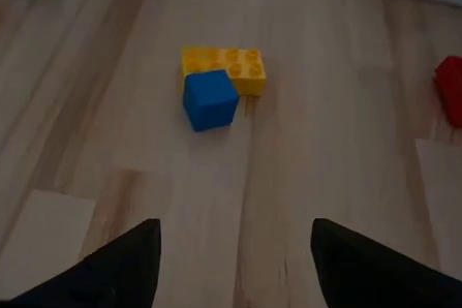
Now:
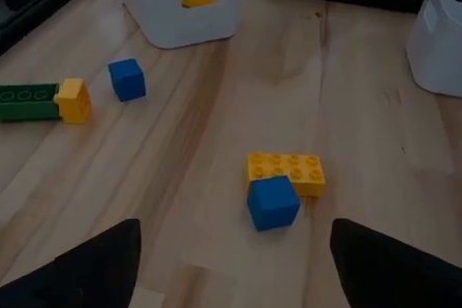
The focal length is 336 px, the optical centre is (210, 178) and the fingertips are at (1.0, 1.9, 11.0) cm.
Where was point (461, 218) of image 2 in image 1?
[396, 112]
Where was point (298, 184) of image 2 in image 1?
[237, 80]
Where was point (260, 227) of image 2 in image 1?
[198, 128]
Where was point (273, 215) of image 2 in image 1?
[210, 114]
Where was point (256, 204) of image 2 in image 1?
[193, 101]
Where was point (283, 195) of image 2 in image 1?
[221, 90]
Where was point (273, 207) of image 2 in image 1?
[210, 104]
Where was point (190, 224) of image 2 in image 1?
[121, 128]
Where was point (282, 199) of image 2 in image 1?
[220, 94]
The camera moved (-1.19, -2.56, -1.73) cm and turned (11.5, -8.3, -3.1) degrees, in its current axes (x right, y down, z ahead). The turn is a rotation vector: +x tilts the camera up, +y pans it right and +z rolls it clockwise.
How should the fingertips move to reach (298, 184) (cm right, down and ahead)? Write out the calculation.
Match in image 1: (237, 80)
Lens distortion: small
Corrected for the turn = (237, 80) rotated by (-11.5, 8.3, 3.1) degrees = (289, 152)
Parallax in y = 152 - 184 = -32 px
Pixels from centre = 152 - 178 = -26 px
Depth = (focal length · move down - pixels from centre · move ahead) / parallax = (336 · (-2.56) - (-26) · (-1.73)) / (-32) = (-860.16 - 44.98) / (-32) = -905.14 / (-32) = 28.3 cm
Right of the camera = (x - centre x) · depth / focal length = (298 - 210) · 28.3 / 336 = 7.4 cm
Down from the camera = (y - centre y) · depth / focal length = (184 - 178) · 28.3 / 336 = 0.5 cm
Offset = (right, down, depth) - fingertips = (7.4, 0.5, 28.3) - (1.0, 1.9, 11.0) = (6.4, -1.4, 17.3) cm
Between the fingers? no
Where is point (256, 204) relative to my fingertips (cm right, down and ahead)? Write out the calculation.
Match in image 1: (193, 101)
Lens distortion: small
Corrected for the turn = (193, 101) rotated by (-11.5, 8.3, 3.1) degrees = (244, 170)
Parallax in y = 170 - 204 = -34 px
Pixels from centre = 170 - 178 = -8 px
Depth = (focal length · move down - pixels from centre · move ahead) / parallax = (336 · (-2.56) - (-8) · (-1.73)) / (-34) = (-860.16 - 13.84) / (-34) = -874 / (-34) = 25.7 cm
Right of the camera = (x - centre x) · depth / focal length = (256 - 210) · 25.7 / 336 = 3.5 cm
Down from the camera = (y - centre y) · depth / focal length = (204 - 178) · 25.7 / 336 = 2.0 cm
Offset = (right, down, depth) - fingertips = (3.5, 2.0, 25.7) - (1.0, 1.9, 11.0) = (2.5, 0.1, 14.7) cm
Between the fingers? no
